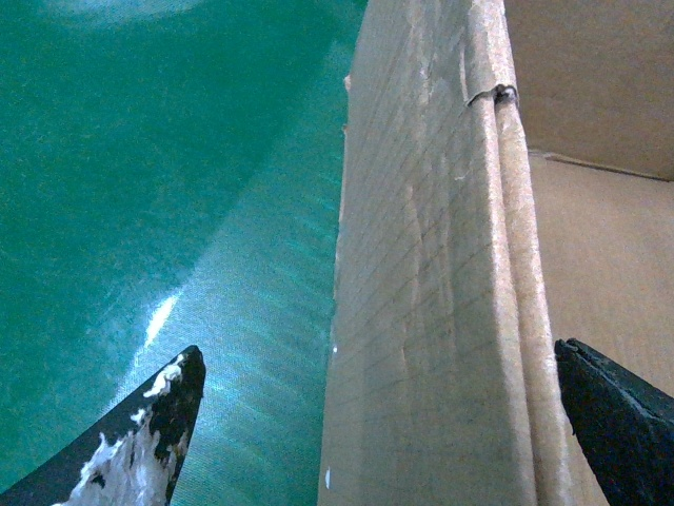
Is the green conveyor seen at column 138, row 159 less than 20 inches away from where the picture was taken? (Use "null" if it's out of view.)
Yes
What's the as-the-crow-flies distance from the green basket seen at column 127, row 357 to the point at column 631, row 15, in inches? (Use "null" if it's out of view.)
null
